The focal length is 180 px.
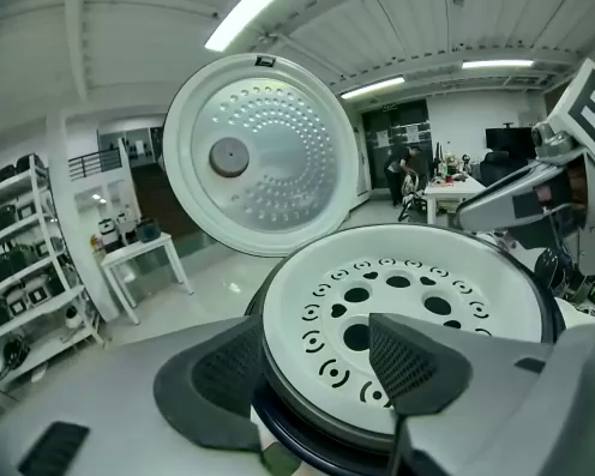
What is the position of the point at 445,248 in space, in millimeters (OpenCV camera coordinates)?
(167, 14, 166)

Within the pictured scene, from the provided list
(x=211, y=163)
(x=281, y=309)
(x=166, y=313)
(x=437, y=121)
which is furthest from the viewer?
(x=437, y=121)

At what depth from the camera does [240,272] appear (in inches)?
92.44

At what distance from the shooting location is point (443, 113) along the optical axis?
285.1cm

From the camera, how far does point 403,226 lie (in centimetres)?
20.6

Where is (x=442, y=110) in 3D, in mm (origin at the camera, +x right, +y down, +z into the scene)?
(3296, -2959, 2843)

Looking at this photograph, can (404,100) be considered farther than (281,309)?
Yes

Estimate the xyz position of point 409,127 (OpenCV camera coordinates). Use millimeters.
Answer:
(2728, -2738, 3504)

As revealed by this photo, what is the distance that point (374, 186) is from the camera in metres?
4.722

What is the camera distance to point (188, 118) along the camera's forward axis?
0.151 m

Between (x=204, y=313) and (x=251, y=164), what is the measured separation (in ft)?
6.180

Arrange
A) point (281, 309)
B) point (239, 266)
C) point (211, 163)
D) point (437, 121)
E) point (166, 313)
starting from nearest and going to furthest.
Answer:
point (281, 309)
point (211, 163)
point (166, 313)
point (239, 266)
point (437, 121)

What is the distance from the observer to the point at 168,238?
1.801 meters

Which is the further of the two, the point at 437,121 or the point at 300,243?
the point at 437,121

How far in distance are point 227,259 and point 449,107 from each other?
18.480ft

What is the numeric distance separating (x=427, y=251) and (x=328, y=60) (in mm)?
3427

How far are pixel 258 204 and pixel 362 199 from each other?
473.8 cm

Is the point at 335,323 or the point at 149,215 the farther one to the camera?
the point at 149,215

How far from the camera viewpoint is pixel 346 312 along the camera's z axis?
0.160 m

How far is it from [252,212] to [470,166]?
4.919 metres

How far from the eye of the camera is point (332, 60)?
82.35 inches

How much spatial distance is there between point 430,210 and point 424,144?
3365 mm

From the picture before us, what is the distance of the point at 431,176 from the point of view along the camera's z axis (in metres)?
1.654
